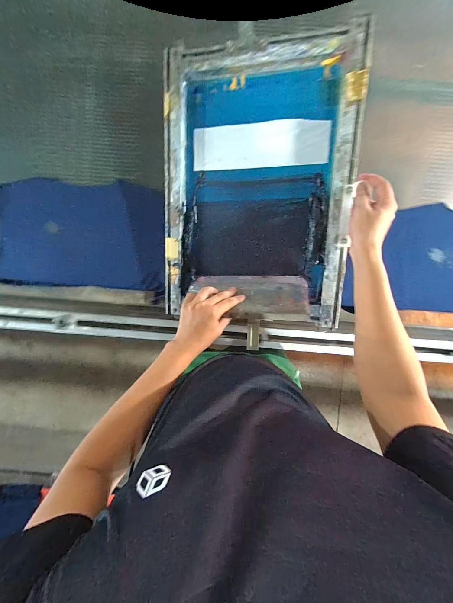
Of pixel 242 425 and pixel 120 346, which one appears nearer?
pixel 242 425

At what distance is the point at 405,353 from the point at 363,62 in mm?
524

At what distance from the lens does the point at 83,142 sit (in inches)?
25.57

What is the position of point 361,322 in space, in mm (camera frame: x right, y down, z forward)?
(226, 35, 411)

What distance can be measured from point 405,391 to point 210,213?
496mm

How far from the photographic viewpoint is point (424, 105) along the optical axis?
0.69 meters

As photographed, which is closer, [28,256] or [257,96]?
[257,96]

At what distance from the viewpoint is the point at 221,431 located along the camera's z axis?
0.27 metres

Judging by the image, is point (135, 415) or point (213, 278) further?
point (213, 278)

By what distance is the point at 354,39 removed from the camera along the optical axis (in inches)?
17.59

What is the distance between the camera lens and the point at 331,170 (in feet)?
1.66

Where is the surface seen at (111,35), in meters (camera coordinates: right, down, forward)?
(-0.278, -0.642, 0.593)

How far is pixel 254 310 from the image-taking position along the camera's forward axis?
483 mm

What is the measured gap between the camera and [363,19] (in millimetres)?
445

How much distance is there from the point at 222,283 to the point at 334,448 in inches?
15.09

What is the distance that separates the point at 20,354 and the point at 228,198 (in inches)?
69.62

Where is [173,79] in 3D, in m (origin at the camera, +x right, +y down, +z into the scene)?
(-0.113, -0.477, 0.527)

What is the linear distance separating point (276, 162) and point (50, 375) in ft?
6.06

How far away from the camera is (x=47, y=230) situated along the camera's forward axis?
69.0 cm

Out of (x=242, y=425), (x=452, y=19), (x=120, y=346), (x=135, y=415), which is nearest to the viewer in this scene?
(x=242, y=425)

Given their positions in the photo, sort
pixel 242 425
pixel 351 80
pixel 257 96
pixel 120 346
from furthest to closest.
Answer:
1. pixel 120 346
2. pixel 257 96
3. pixel 351 80
4. pixel 242 425

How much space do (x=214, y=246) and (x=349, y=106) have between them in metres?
0.37

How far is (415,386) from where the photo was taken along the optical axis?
330mm
